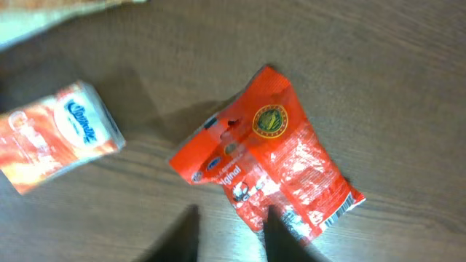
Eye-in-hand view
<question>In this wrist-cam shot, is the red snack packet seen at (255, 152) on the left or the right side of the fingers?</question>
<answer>Right</answer>
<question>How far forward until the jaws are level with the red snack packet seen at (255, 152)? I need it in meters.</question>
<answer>0.082 metres</answer>
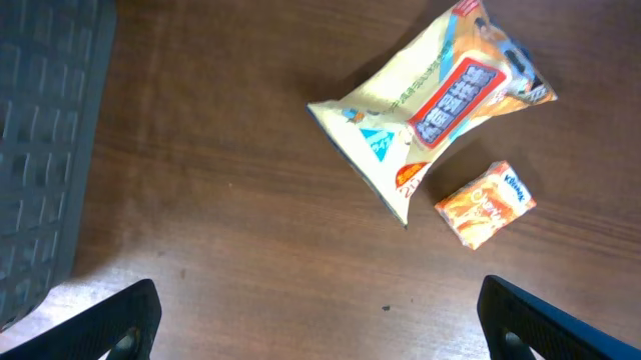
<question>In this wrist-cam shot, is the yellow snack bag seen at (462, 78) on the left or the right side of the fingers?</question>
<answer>Right</answer>
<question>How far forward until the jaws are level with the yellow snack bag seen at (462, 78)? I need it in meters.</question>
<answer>0.220 metres</answer>
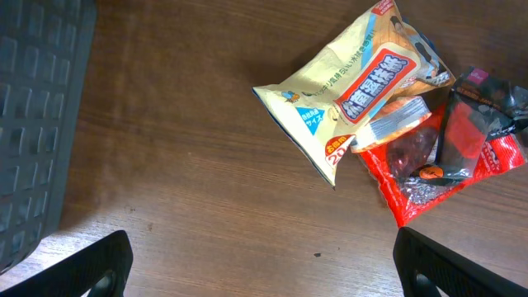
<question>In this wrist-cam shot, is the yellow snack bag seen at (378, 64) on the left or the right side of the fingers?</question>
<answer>Right</answer>
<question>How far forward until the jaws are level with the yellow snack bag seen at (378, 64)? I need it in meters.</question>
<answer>0.223 metres</answer>
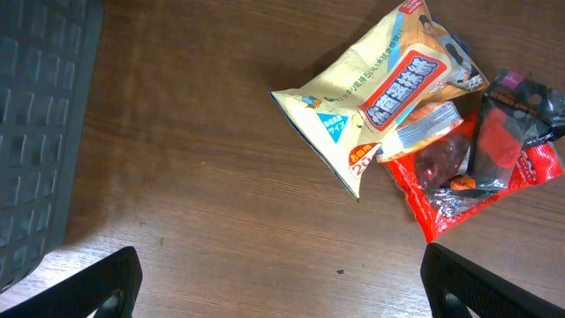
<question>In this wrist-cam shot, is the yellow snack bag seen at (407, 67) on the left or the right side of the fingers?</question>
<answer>Right</answer>
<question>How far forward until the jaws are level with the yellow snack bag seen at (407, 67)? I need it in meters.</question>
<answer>0.221 metres</answer>
